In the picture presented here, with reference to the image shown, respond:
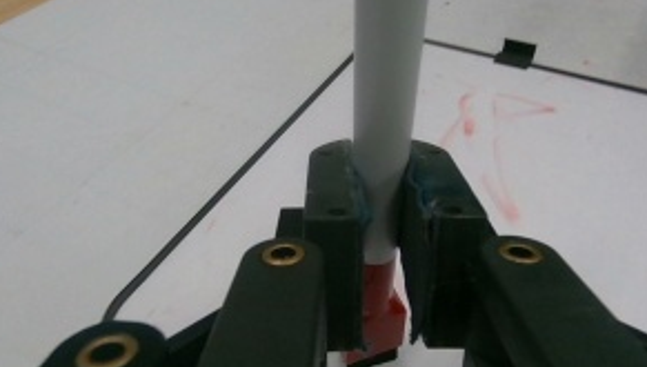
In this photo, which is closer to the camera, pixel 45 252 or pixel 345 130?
pixel 45 252

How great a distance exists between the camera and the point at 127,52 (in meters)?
0.269

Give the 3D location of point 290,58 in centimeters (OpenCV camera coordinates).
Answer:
(-1.7, -6.4, 25.4)

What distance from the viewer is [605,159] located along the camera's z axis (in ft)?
0.596

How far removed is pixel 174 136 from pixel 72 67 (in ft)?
0.295

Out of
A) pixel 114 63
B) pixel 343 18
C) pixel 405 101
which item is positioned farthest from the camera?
pixel 343 18

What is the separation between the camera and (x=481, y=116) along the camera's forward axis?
20.5 cm

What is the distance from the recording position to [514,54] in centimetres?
23.6

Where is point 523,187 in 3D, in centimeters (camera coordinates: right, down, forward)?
(7.4, 0.2, 17.4)

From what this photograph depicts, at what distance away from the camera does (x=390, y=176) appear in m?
0.098

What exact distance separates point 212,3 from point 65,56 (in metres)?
0.090

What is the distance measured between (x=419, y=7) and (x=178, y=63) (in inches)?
8.00

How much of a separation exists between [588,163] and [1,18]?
0.378 m

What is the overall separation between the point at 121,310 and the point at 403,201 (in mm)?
100

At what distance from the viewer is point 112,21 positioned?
0.296m

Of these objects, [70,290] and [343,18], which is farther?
[343,18]

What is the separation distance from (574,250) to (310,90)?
137 mm

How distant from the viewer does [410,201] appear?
94 mm

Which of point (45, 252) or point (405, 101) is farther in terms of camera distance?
point (45, 252)

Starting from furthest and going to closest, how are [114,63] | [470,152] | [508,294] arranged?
[114,63] → [470,152] → [508,294]

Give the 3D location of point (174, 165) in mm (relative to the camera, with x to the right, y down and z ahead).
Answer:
(-60, -7, 200)

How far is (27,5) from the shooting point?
0.360 metres

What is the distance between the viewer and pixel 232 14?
0.965 feet
